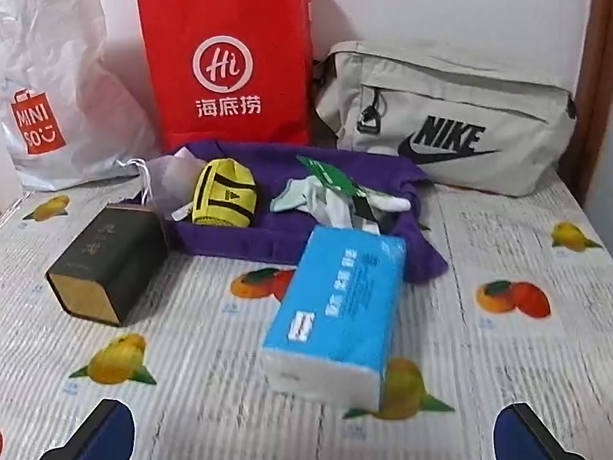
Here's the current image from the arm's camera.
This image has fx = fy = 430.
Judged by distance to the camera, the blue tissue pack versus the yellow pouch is closer.
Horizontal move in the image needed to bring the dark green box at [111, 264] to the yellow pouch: right.
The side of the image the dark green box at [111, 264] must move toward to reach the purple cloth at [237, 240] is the right.
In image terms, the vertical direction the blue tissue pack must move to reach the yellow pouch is up.
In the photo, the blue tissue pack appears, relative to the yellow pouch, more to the right.
